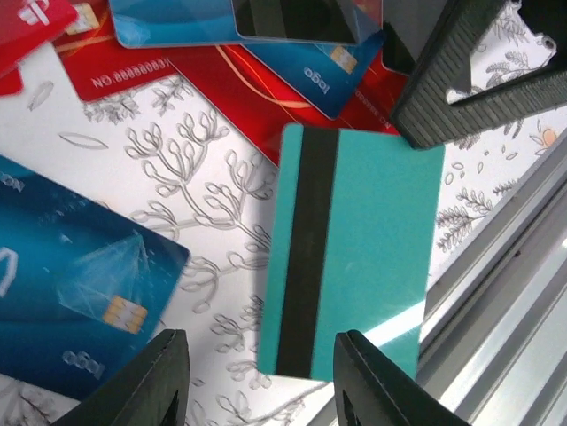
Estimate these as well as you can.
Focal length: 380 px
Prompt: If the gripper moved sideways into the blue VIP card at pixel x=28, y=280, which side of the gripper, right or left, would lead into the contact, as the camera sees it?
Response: left

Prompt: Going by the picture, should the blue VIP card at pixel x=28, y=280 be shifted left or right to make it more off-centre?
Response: left

